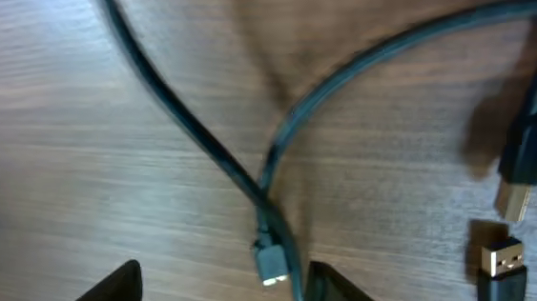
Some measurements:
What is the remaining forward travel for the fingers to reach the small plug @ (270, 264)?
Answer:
3.9 cm.
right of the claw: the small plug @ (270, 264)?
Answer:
Yes.
